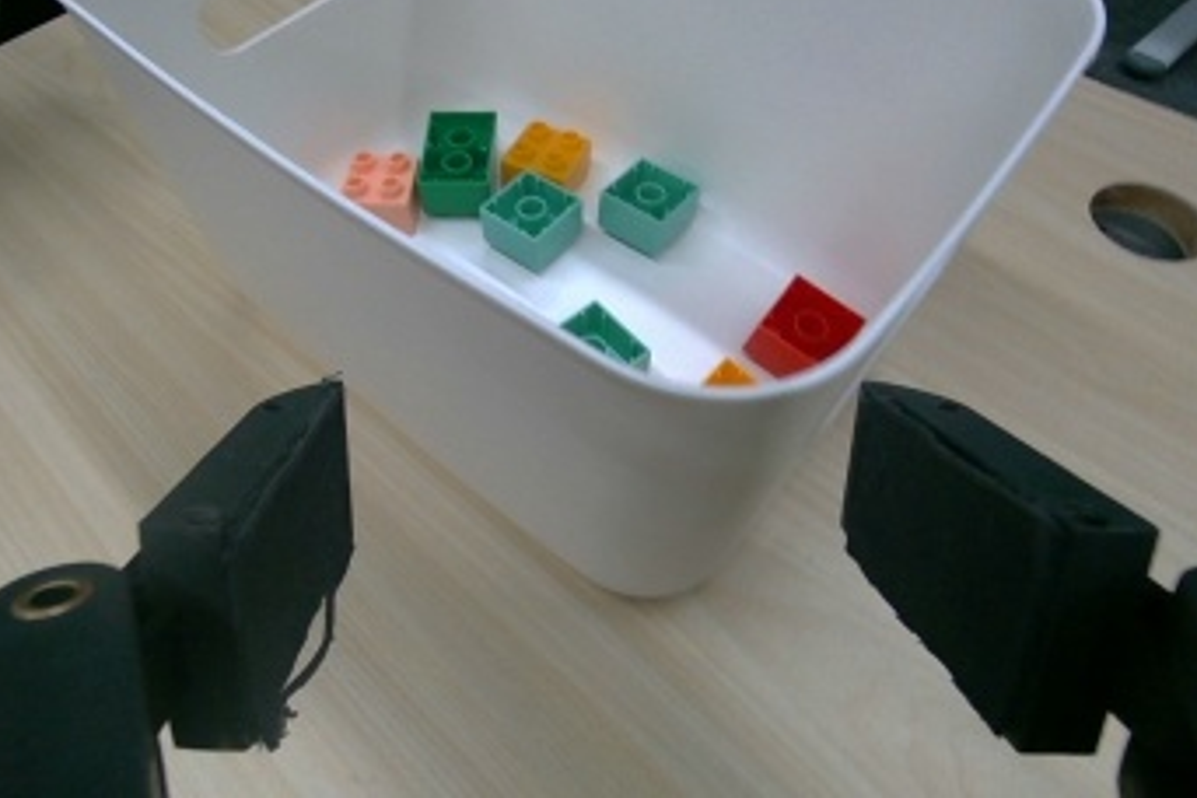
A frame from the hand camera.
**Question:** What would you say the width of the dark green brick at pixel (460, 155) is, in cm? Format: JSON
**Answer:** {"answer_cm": 3.2}

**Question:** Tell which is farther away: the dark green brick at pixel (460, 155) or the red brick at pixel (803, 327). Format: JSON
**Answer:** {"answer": "dark green brick"}

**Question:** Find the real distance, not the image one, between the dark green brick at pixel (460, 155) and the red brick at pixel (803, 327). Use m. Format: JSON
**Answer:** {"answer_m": 0.165}

